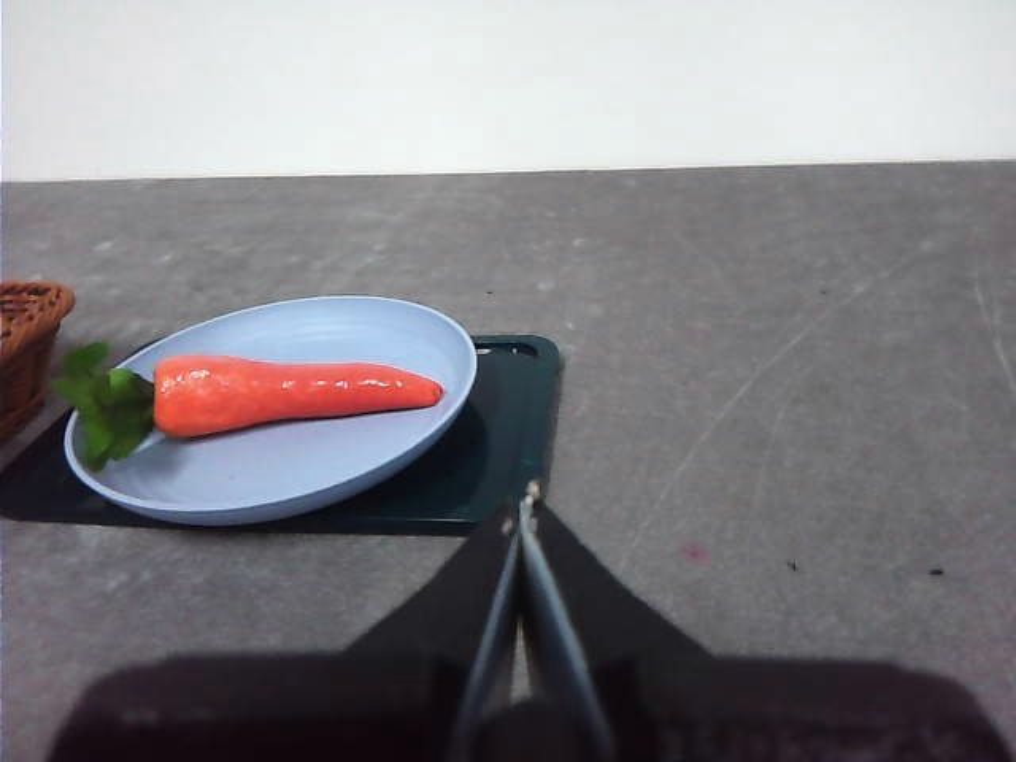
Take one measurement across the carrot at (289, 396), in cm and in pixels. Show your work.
Real size ~ 13.3 cm
Edge pixels: (154, 396), (440, 396)
Apparent size = 440 - 154 = 286 px
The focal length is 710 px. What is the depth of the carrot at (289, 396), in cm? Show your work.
Depth = focal length * real size / apparent size = 710 * 13.3 / 286 = 33.0 cm
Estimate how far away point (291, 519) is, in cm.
30.6
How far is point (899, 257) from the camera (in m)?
0.497
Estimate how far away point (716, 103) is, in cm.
66.8
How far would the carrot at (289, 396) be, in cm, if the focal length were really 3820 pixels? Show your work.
Depth = focal length * real size / apparent size = 3820 * 13.3 / 286 = 177.6 cm
